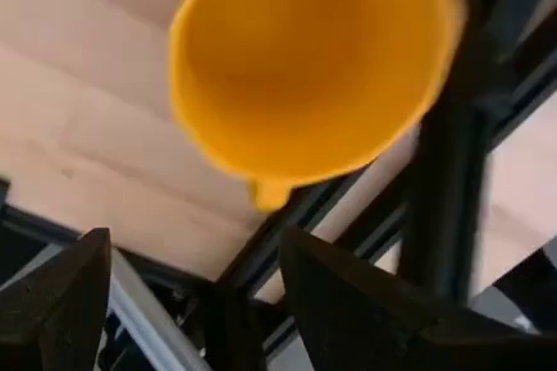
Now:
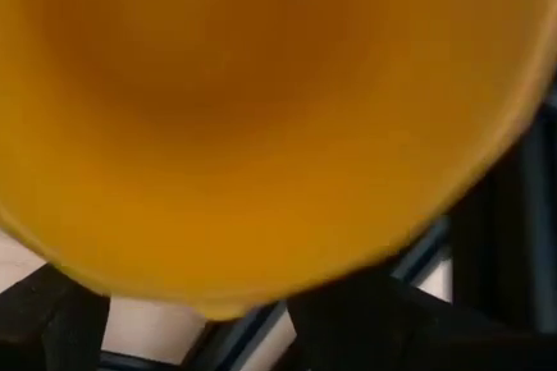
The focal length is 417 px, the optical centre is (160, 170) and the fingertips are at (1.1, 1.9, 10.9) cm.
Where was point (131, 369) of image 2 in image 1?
[173, 278]
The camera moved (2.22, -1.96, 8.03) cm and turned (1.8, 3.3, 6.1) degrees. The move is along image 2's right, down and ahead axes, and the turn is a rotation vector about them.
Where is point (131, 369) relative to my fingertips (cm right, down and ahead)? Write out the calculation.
Same point in image 1: (173, 278)
Lens distortion: small
With the camera's turn undone = (173, 278) rotated by (-1.8, -3.3, -6.1) degrees = (161, 291)
Disparity in y = 291 - 369 = -78 px
Pixels from centre = 291 - 170 = 121 px
Depth = (focal length × move down - pixels from centre × move ahead) / disparity = (417 × (-1.96) - 121 × 8.03) / (-78) = (-817.32 - 971.63) / (-78) = -1788.95 / (-78) = 22.9 cm
Right of the camera = (x - centre x) × depth / focal length = (131 - 160) × 22.9 / 417 = -1.6 cm
Down from the camera = (y - centre y) × depth / focal length = (369 - 170) × 22.9 / 417 = 10.9 cm
From the fingertips = (right, down, depth) - fingertips = (-1.6, 10.9, 22.9) - (1.1, 1.9, 10.9) = (-2.7, 9.0, 12.0) cm
Is that point where the fingertips would close? no
